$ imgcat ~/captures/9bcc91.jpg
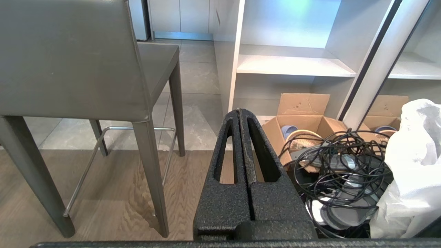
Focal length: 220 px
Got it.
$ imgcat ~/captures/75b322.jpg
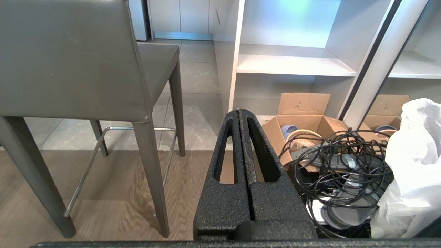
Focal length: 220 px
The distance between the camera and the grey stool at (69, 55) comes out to 16.2 inches.
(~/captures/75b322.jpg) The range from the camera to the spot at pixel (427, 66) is 43.5 inches.
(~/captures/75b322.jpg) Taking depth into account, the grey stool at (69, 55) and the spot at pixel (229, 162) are 33.9 inches apart.
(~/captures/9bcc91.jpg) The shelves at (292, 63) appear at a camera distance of 40.7 inches.
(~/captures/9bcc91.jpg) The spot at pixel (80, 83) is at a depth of 17.5 inches.
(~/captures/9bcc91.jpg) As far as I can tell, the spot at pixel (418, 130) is 25.5 inches from the camera.
